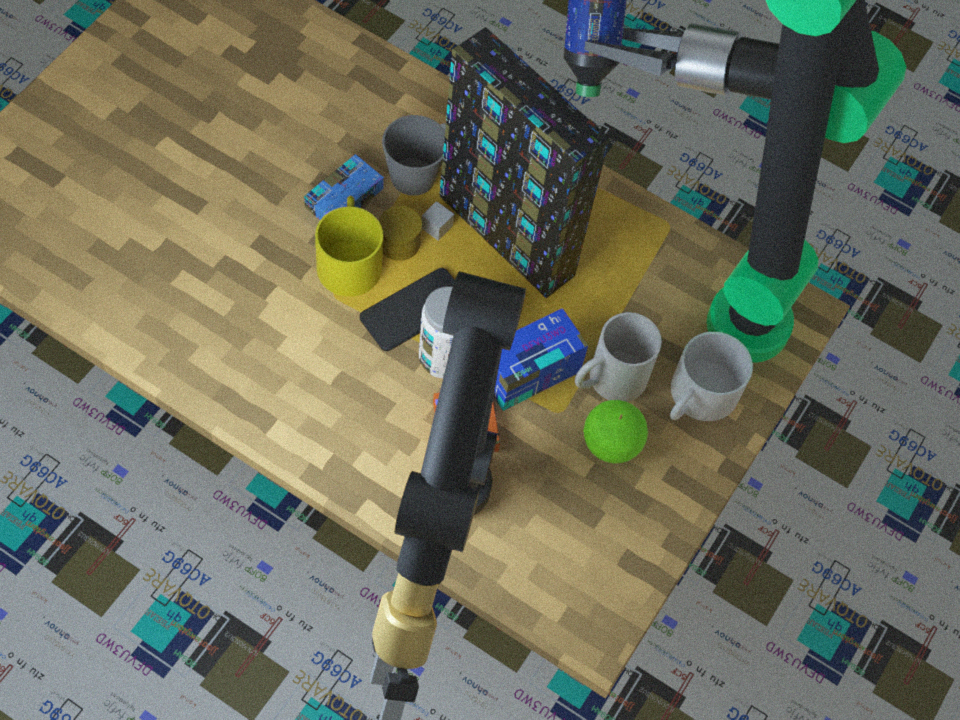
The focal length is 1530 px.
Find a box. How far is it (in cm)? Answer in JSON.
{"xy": [344, 186], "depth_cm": 210.8}
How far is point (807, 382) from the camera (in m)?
2.901
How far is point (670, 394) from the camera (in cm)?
202.8
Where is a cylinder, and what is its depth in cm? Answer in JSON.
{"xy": [400, 232], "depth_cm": 205.9}
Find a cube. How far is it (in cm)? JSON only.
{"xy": [437, 221], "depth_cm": 209.1}
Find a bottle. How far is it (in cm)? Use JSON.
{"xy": [594, 28], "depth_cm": 178.2}
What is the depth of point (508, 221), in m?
2.028
